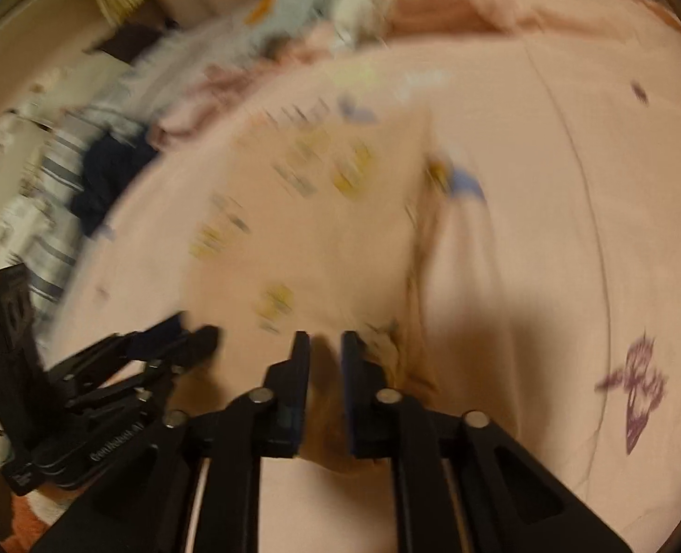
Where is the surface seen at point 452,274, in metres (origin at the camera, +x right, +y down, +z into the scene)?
(0.059, -0.001, 0.142)

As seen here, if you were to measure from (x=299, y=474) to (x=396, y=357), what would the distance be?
89 millimetres

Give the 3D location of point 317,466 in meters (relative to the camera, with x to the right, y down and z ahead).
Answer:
(-0.011, 0.100, 0.126)

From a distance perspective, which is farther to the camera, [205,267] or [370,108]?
[370,108]

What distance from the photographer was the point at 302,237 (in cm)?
14.8

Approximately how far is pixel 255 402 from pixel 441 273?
11.2 cm

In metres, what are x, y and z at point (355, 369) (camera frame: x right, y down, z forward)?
(0.005, 0.030, 0.088)

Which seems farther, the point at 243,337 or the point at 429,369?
the point at 243,337

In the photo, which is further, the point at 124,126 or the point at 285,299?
the point at 124,126

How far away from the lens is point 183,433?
0.058m

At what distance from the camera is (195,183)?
32.5 centimetres

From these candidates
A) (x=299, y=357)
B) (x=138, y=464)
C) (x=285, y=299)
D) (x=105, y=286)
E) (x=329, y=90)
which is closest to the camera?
(x=138, y=464)

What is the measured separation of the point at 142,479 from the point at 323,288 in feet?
0.348

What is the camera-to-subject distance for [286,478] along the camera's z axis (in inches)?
5.06

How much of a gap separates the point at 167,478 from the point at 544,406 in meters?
0.141

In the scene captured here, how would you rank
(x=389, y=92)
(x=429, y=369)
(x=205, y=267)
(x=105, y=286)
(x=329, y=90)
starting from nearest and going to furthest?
(x=429, y=369) < (x=205, y=267) < (x=389, y=92) < (x=329, y=90) < (x=105, y=286)

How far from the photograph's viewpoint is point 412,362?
112 mm

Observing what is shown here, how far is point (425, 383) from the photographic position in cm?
11.4

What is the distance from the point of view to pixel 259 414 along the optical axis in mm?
69

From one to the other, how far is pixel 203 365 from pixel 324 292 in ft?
0.277

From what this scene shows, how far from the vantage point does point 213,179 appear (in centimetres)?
30.6

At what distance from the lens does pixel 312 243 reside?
143 millimetres

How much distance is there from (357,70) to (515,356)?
34.0cm
